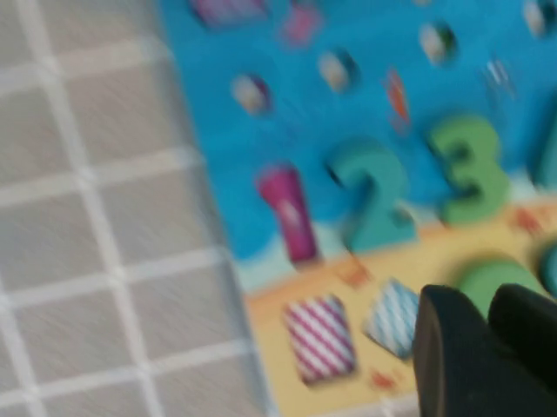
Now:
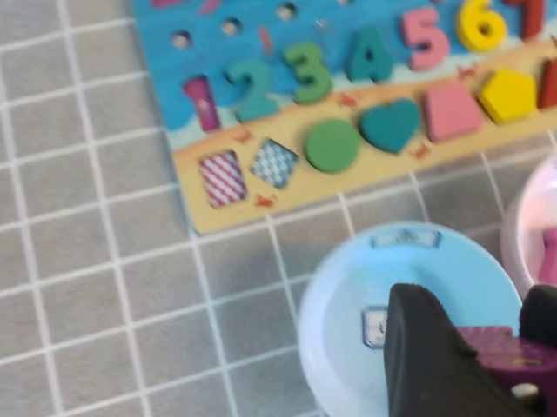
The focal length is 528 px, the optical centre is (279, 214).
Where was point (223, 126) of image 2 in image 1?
[322, 256]
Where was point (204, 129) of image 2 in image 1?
[292, 260]
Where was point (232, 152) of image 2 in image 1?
[337, 299]
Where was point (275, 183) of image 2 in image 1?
[401, 351]
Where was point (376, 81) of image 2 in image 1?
out of view
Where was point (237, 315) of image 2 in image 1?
out of view
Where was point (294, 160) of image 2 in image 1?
hidden
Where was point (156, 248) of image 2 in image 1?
out of view
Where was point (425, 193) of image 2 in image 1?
out of view
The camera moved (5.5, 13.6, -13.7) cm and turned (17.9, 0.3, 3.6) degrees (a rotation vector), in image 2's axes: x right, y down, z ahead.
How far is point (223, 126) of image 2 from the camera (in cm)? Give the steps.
In image 1: (322, 256)
Lens distortion: small
With the camera's turn undone = (322, 256) rotated by (-17.9, -0.3, -3.6) degrees = (331, 429)
Parallax in y = 429 − 126 = 303 px
Pixels from centre = 429 − 214 = 215 px
Depth = (focal length × move down − pixels from centre × move ahead) ÷ parallax = (528 × 13.6 − 215 × (-13.7)) ÷ 303 = (7180.8 − (-2945.5)) ÷ 303 = 10126.3 ÷ 303 = 33.4 cm
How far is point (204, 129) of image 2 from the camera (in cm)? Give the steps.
In image 1: (292, 260)
Lens distortion: small
With the camera's turn undone = (292, 260) rotated by (-17.9, -0.3, -3.6) degrees = (299, 436)
Parallax in y = 436 − 129 = 307 px
Pixels from centre = 436 − 214 = 222 px
Depth = (focal length × move down − pixels from centre × move ahead) ÷ parallax = (528 × 13.6 − 222 × (-13.7)) ÷ 307 = (7180.8 − (-3041.4)) ÷ 307 = 10222.2 ÷ 307 = 33.3 cm
